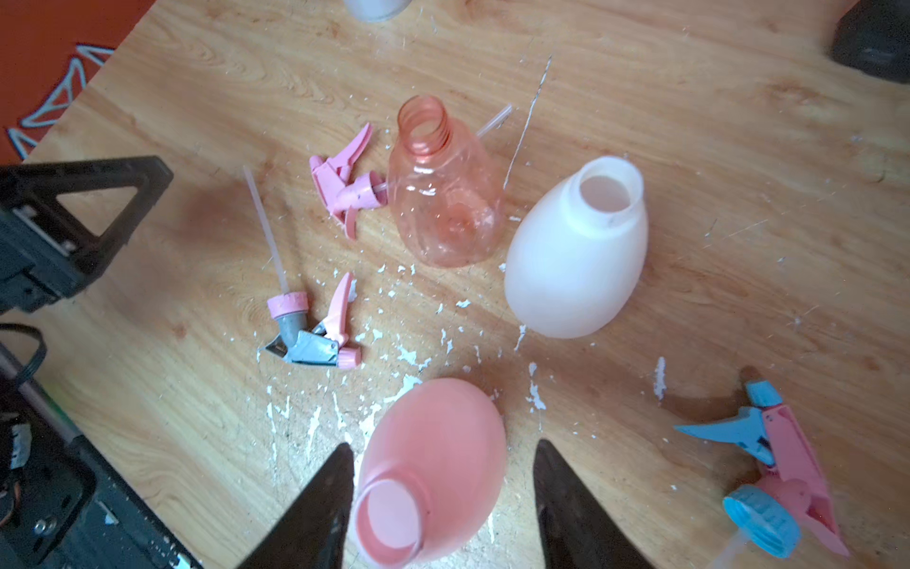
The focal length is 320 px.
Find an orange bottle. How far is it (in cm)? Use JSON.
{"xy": [447, 194], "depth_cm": 19.0}
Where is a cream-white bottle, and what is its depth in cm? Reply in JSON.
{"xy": [579, 243], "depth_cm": 13.7}
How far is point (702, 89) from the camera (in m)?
0.289
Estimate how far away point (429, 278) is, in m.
0.282
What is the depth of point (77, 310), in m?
0.329
